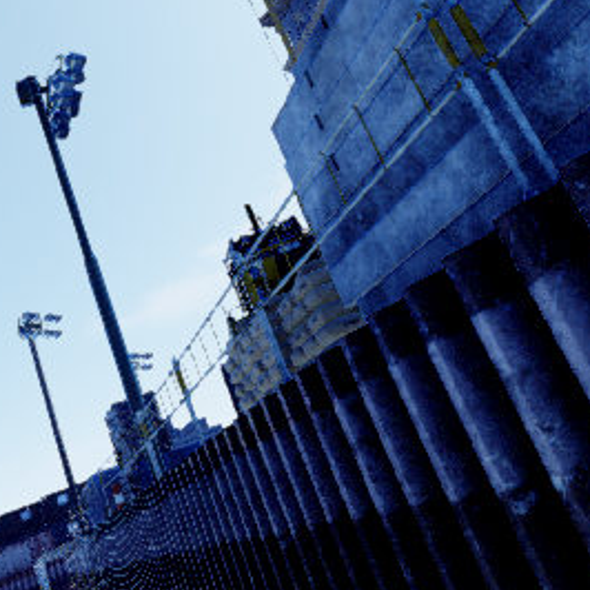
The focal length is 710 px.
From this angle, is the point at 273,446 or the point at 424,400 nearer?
the point at 424,400

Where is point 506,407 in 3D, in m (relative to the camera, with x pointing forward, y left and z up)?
(4.11, -1.16, -0.59)

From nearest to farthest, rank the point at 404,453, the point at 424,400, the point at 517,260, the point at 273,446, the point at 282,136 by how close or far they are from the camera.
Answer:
1. the point at 517,260
2. the point at 424,400
3. the point at 404,453
4. the point at 282,136
5. the point at 273,446

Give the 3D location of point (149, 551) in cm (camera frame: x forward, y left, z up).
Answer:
(1508, 304, -517)

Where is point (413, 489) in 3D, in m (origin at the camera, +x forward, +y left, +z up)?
(5.00, -0.78, -1.27)

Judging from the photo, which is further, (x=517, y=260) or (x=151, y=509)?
(x=151, y=509)

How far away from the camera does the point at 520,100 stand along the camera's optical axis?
160 inches

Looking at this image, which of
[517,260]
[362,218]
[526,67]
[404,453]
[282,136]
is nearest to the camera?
[517,260]

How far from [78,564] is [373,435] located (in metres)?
30.6

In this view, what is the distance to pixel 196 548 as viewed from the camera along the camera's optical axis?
11.1 m

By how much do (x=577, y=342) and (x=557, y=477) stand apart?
0.78 m

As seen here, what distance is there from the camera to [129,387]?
16726 mm

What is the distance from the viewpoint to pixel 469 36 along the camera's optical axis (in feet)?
12.7

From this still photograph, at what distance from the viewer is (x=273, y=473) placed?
23.9ft

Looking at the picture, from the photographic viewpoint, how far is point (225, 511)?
9408 millimetres

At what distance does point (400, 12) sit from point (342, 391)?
281 centimetres

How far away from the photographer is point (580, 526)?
145 inches

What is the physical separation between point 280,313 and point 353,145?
356 centimetres

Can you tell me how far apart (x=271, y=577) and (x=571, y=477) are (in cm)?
547

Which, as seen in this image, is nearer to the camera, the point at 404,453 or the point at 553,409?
the point at 553,409

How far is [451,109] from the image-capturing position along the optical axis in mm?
4614

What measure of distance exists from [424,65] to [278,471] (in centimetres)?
429

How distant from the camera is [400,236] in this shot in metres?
5.41
